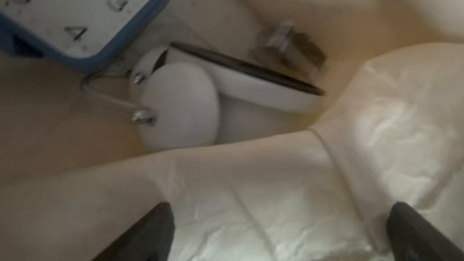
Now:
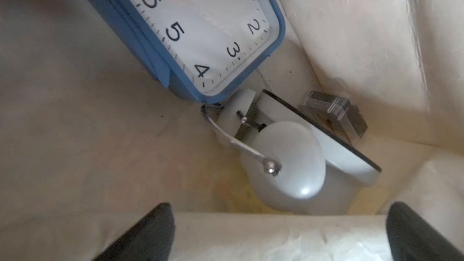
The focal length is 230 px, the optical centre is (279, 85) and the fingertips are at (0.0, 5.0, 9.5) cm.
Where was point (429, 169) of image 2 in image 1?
[365, 70]
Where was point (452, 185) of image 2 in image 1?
[390, 79]
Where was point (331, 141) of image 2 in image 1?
[238, 75]
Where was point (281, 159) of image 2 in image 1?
[155, 105]
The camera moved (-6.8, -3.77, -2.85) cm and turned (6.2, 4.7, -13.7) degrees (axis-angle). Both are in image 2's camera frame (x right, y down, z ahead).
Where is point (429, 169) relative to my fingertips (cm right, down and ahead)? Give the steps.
Same point in image 1: (365, 70)
Lens distortion: small
Without the rotation = (365, 70) rotated by (-6.2, -4.7, 13.7) degrees = (343, 113)
Shift in x = 343 − 429 = -86 px
Pixels from centre = 343 − 279 = 64 px
Depth = (focal length × move right − pixels from centre × move ahead) / shift = (230 × (-6.8) − 64 × (-2.85)) / (-86) = (-1564 − (-182.4)) / (-86) = -1381.6 / (-86) = 16.1 cm
Right of the camera ≈ 10.5 cm
Down from the camera ≈ 5.5 cm
From the fingertips = (right, down, depth) − fingertips = (10.5, 5.5, 16.1) − (0.0, 5.0, 9.5) = (10.5, 0.5, 6.6) cm
Between the fingers? no
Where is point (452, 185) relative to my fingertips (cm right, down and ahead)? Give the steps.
Same point in image 1: (390, 79)
Lens distortion: small
Without the rotation = (390, 79) rotated by (-6.2, -4.7, 13.7) degrees = (364, 127)
Shift in x = 364 − 452 = -88 px
Pixels from centre = 364 − 279 = 85 px
Depth = (focal length × move right − pixels from centre × move ahead) / shift = (230 × (-6.8) − 85 × (-2.85)) / (-88) = (-1564 − (-242.25)) / (-88) = -1321.75 / (-88) = 15.0 cm
Right of the camera ≈ 11.3 cm
Down from the camera ≈ 6.1 cm
From the fingertips = (right, down, depth) − fingertips = (11.3, 6.1, 15.0) − (0.0, 5.0, 9.5) = (11.3, 1.1, 5.5) cm
Between the fingers? no
